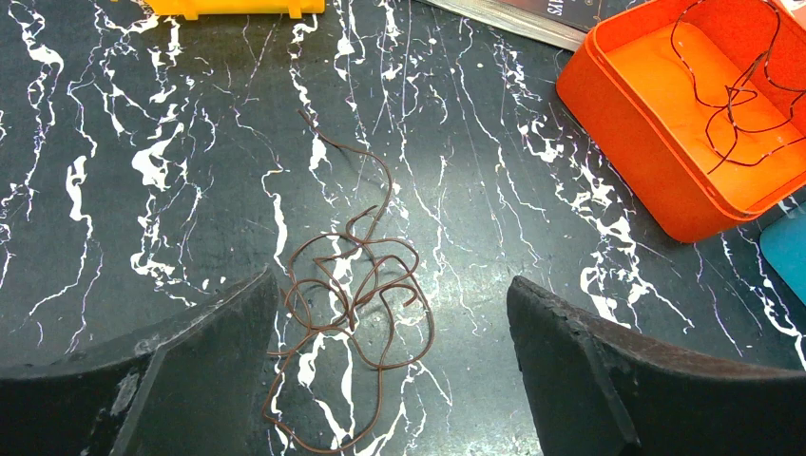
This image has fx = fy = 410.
Is the orange tray near 625,89 at a distance of at most 600 millimeters from the gripper's fingertips, in a straight line? Reply YES or NO. YES
which way do i move the gripper sideways to line up with the book near 552,21? right
